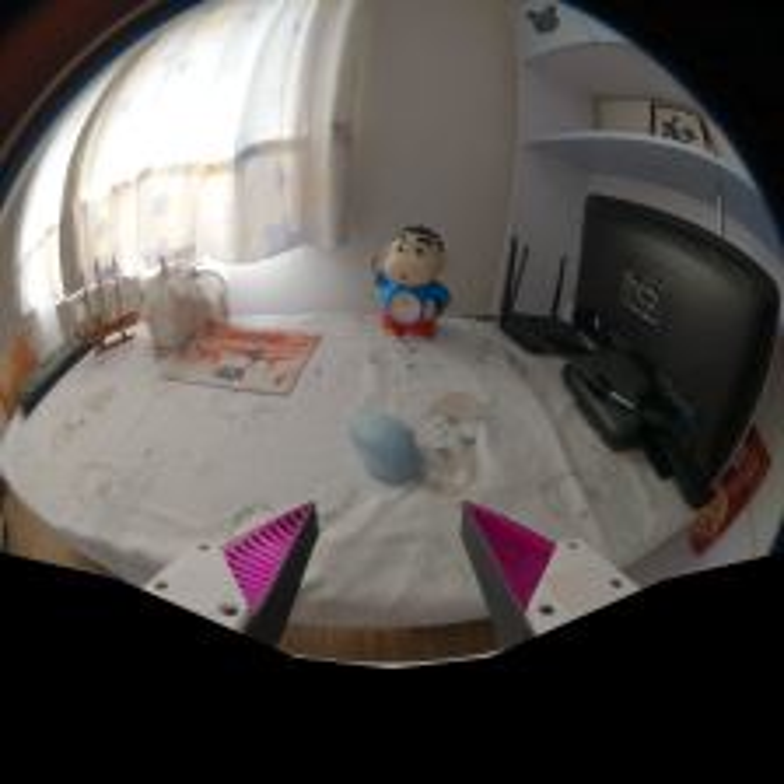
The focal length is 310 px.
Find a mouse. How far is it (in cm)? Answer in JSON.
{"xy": [386, 449], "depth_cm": 32.3}
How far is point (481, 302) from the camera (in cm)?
90.1
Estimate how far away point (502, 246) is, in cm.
79.5
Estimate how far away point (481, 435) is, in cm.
39.2
